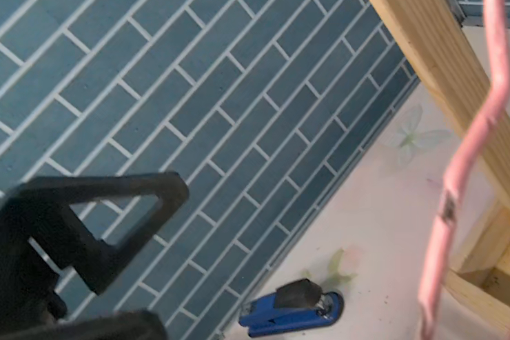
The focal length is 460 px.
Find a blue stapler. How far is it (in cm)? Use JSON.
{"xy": [295, 307], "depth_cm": 57.2}
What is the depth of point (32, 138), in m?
0.57
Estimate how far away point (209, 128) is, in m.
0.68
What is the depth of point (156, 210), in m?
0.24
